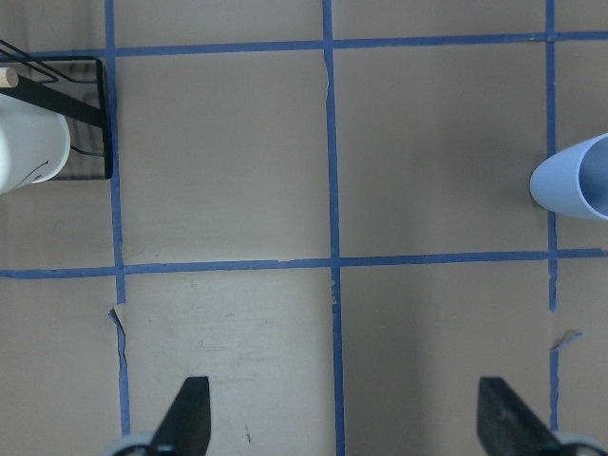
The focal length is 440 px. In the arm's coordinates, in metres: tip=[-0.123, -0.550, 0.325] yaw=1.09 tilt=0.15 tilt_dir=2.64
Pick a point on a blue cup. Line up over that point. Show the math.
Blue cup: pixel (568, 184)
Spot straight below the gripper: (320, 290)
Offset right in the image: about 0.222 m
Offset up in the image: about 0.102 m
Image right, in the arm's axes = (cos(yaw), sin(yaw)) = (cos(1.09), sin(1.09)) = (0.462, 0.887)
Image up, in the arm's axes = (-sin(yaw), cos(yaw)) = (-0.887, 0.462)
Move = offset right * image right + offset up * image up = 0.222 * (0.462, 0.887) + 0.102 * (-0.887, 0.462) = (0.012, 0.244) m
New position = tip + move = (-0.123, -0.550) + (0.012, 0.244) = (-0.111, -0.306) m
Length of the move = sqrt(0.012^2 + 0.244^2) = 0.244 m
Lined up before moving (within 0.02 m)? 0.244 >= 0.02, so no
